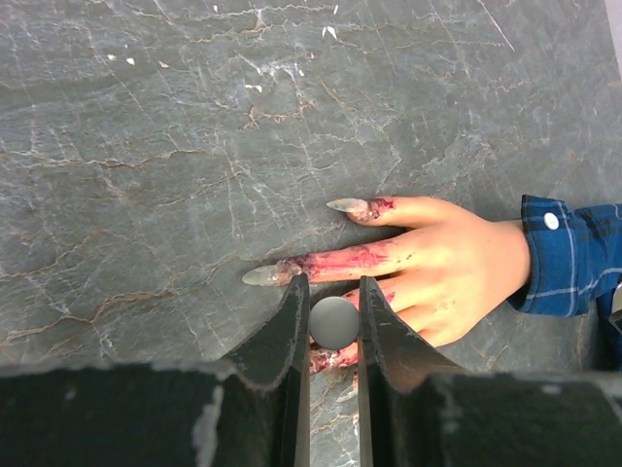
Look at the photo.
Operator: how far between pixel (557, 236) and pixel (278, 160)
In m, please. Number only.
Robot: 0.20
Operator: From the camera's point of view, is pixel (557, 236) or pixel (261, 286) farther away?
Robot: pixel (557, 236)
Operator: Which one is farther, camera-wise: pixel (383, 147) or pixel (448, 106)?
Robot: pixel (448, 106)
Operator: Depth of pixel (178, 35) from the viewer, in m? Number only.
Robot: 0.20
Operator: Less than 0.1 metres from the camera: is that where pixel (278, 160) is? Return a boolean.
Robot: false
